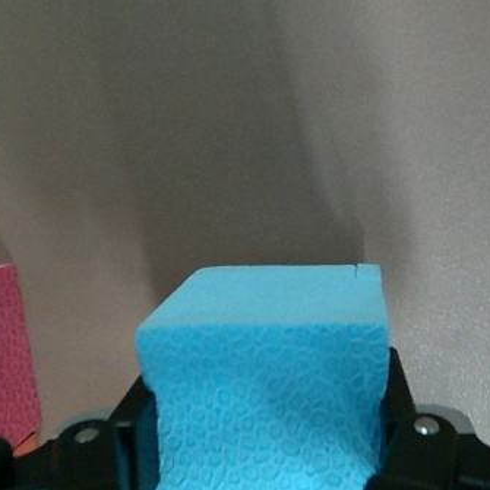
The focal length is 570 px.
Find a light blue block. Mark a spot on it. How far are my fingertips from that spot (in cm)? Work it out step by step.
Where the fingertips would meet: at (276, 372), depth ≈ 16.4 cm
Light blue block: at (262, 360), depth ≈ 12.7 cm
Ahead = object depth - fingertip depth = 12.7 - 16.4 = -3.7 cm
Right of the fingertips ≈ -0.1 cm
Down from the fingertips ≈ -1.6 cm
Total distance = √(ahead² + right² + down²) = √((-3.7)² + (-0.1)² + (-1.6)²) = 4.0 cm
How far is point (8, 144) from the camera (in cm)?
20.7
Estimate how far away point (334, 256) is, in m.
0.199
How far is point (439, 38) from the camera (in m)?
0.195
